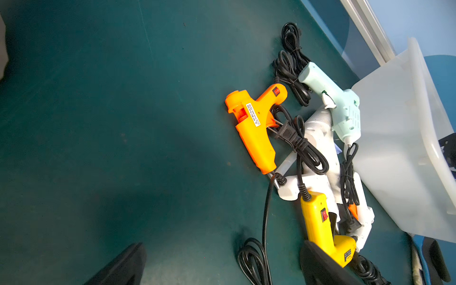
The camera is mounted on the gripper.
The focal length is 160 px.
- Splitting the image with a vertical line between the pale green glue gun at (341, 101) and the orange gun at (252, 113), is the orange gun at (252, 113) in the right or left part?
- Left.
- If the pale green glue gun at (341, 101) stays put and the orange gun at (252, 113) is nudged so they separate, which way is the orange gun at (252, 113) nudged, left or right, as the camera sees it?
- Left.
